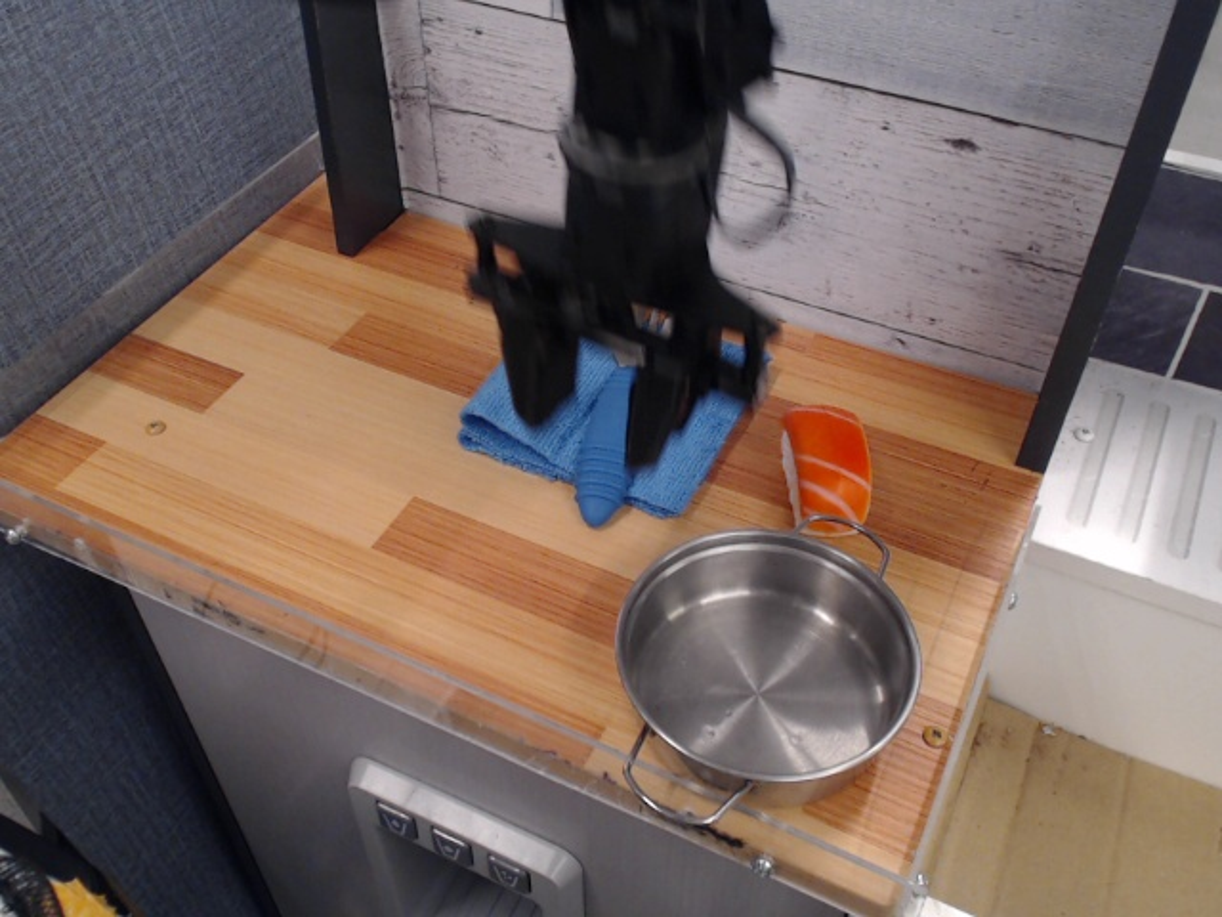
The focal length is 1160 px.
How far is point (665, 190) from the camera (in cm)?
31.1
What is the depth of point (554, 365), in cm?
38.0
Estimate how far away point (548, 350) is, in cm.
37.1
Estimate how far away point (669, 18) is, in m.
0.29
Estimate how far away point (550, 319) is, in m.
0.36
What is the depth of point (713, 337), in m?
0.34
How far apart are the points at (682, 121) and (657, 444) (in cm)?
10.1
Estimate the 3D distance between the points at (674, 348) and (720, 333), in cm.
1.8
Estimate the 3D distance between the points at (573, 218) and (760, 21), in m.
0.07
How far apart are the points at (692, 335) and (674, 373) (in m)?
0.01
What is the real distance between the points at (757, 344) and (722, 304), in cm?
1.6
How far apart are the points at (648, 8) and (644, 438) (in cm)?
12.8
